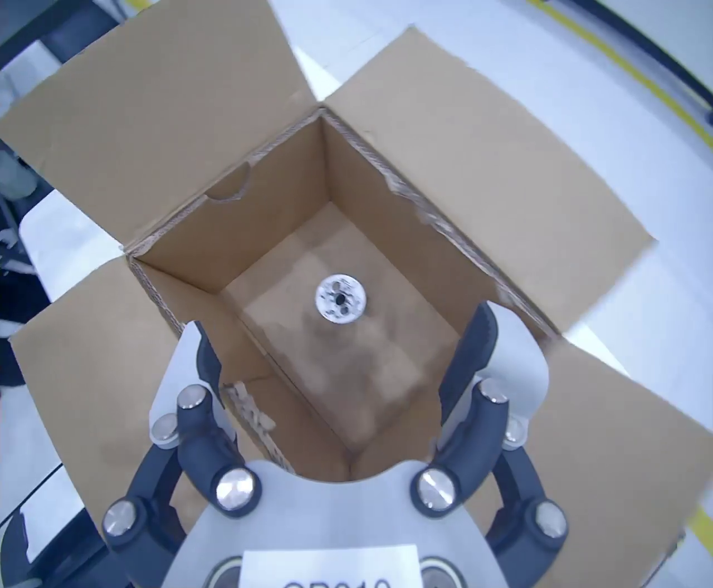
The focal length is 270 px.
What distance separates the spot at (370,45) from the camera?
1262 mm
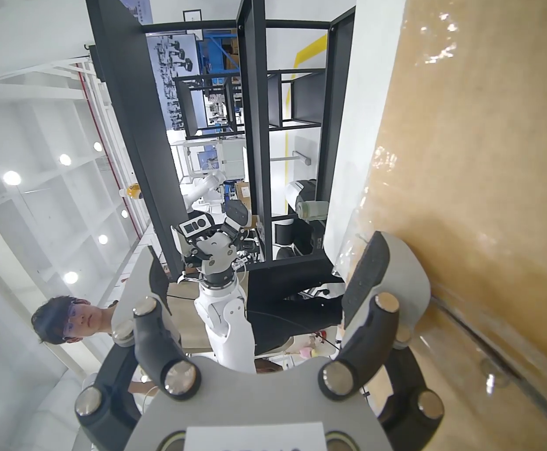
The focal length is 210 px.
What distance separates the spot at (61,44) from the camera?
2315 mm
